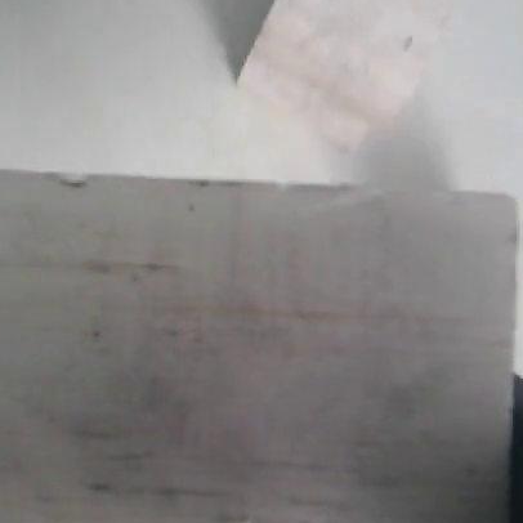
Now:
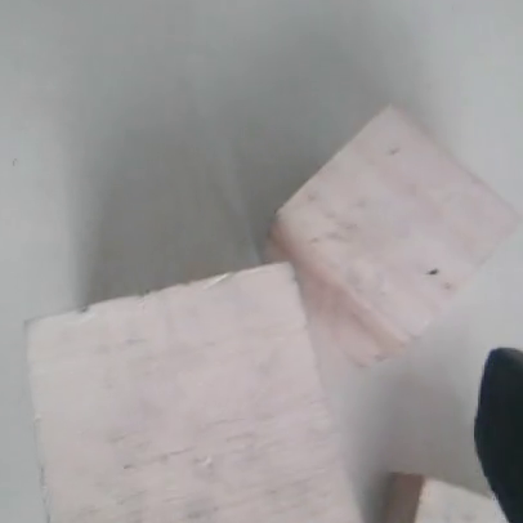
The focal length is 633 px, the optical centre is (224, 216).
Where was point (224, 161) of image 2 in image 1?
out of view
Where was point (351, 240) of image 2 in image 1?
[333, 34]
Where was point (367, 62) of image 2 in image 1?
out of view
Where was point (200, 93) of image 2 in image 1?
out of view
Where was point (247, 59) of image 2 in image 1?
out of view
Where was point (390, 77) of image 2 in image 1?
out of view
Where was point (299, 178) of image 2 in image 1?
out of view
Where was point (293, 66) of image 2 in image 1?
out of view
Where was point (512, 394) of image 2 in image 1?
on the gripper
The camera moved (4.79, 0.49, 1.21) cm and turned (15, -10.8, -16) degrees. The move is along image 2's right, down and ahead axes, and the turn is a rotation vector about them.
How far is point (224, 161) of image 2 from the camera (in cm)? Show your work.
Match in image 1: out of view, so can't triangulate
Estimated depth ≈ 28.8 cm
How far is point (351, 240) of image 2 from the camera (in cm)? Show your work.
Match in image 1: (333, 34)
Lens distortion: small
Corrected for the turn = (333, 34) rotated by (-15, 10.8, 16) degrees = (480, 252)
Parallax in x = 480 - 351 = 129 px
Pixels from centre = 480 - 224 = 256 px
Depth = (focal length × move right - pixels from centre × move ahead) / parallax = (633 × 4.79 - 256 × 1.21) / 129 = (3032.07 - 309.76) / 129 = 2722.31 / 129 = 21.1 cm
